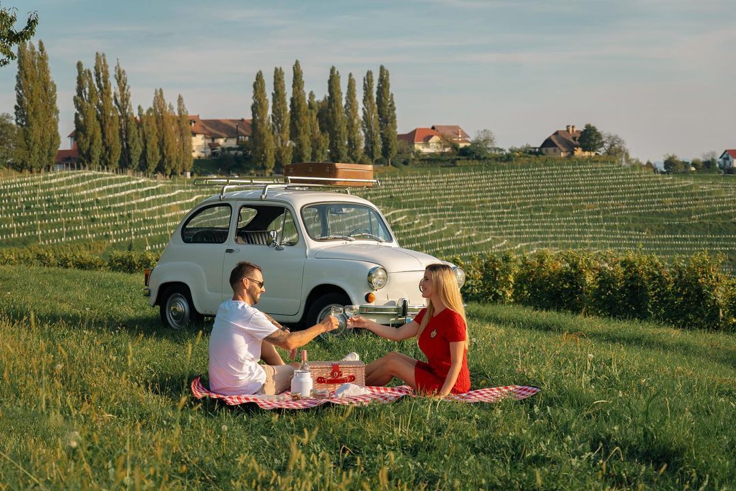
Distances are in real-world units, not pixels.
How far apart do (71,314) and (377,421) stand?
7119 mm

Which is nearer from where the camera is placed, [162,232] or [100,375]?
[100,375]

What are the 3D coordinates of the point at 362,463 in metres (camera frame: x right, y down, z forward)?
(-0.04, 1.36, 4.93)

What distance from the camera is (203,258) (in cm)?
1034

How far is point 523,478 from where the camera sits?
4.66 m

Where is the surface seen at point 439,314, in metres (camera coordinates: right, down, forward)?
(0.59, 0.57, 6.50)

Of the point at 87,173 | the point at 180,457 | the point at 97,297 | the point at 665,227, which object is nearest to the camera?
the point at 180,457

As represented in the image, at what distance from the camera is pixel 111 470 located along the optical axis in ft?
12.6

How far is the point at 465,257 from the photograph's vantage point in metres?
42.1

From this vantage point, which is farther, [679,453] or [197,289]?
[197,289]

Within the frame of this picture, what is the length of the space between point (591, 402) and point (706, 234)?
57128mm

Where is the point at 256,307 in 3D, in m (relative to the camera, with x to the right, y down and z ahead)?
(-1.38, 0.76, 9.72)

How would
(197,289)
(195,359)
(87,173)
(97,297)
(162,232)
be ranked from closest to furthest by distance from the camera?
(195,359)
(197,289)
(97,297)
(162,232)
(87,173)

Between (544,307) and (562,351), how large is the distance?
288 inches

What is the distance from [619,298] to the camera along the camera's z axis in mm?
14977

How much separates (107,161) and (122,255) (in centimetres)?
4348

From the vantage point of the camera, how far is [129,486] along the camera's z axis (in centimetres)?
394

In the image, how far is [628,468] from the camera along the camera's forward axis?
486 cm

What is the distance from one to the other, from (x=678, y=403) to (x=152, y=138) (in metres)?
69.3

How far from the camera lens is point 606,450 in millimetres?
5215

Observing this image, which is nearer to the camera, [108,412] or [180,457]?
[180,457]

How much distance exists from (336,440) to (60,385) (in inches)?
76.2

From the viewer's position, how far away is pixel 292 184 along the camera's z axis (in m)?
10.5
